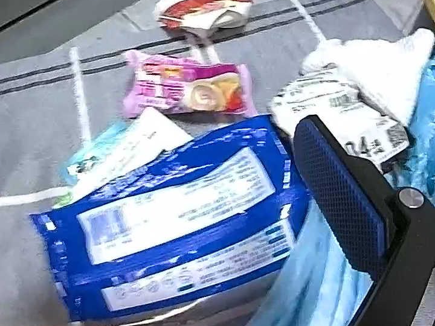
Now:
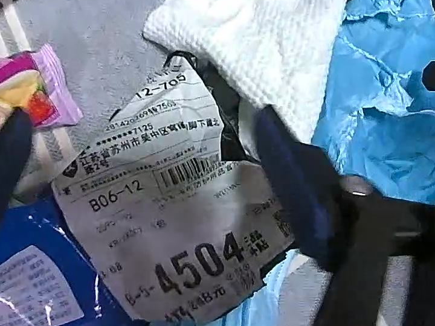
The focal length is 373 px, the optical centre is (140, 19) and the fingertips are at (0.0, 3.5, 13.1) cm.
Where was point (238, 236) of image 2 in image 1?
[368, 142]
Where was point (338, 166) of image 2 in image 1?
[418, 157]
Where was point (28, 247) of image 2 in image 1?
[242, 149]
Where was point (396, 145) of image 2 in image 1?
out of view
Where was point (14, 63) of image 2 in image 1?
[225, 67]
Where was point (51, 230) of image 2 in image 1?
[262, 135]
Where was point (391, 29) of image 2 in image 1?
out of view
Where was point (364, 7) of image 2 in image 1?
out of view
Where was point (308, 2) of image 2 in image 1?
[405, 50]
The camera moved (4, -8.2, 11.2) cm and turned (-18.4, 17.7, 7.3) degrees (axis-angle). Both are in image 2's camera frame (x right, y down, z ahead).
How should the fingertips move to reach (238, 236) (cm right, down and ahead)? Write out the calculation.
Same point in image 1: (368, 142)
Lens distortion: large, but it has little effect on this depth
Corrected for the turn = (368, 142) rotated by (18.4, -17.7, -7.3) degrees = (230, -8)
Shift in y = -8 - 236 = -244 px
Pixels from centre = -8 - 19 = -27 px
Depth = (focal length * move down - pixels from centre * move ahead) / shift = (373 * (-8.2) - (-27) * 11.2) / (-244) = (-3058.6 - (-302.4)) / (-244) = -2756.2 / (-244) = 11.3 cm
Right of the camera: about 3.5 cm
Down from the camera: about 7.7 cm
From the fingertips = (right, down, depth) - fingertips = (3.5, 7.7, 11.3) - (0.0, 3.5, 13.1) = (3.5, 4.2, -1.8) cm
Between the fingers? no
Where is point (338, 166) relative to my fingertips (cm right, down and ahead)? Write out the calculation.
Same point in image 1: (418, 157)
Lens distortion: large, but it has little effect on this depth
Corrected for the turn = (418, 157) rotated by (18.4, -17.7, -7.3) degrees = (265, -2)
Shift in y = -2 - 166 = -168 px
Pixels from centre = -2 - 19 = -21 px
Depth = (focal length * move down - pixels from centre * move ahead) / shift = (373 * (-8.2) - (-21) * 11.2) / (-168) = (-3058.6 - (-235.2)) / (-168) = -2823.4 / (-168) = 16.8 cm
Right of the camera: about 10.6 cm
Down from the camera: about 7.8 cm
From the fingertips = (right, down, depth) - fingertips = (10.6, 7.8, 16.8) - (0.0, 3.5, 13.1) = (10.6, 4.3, 3.7) cm
Between the fingers? no
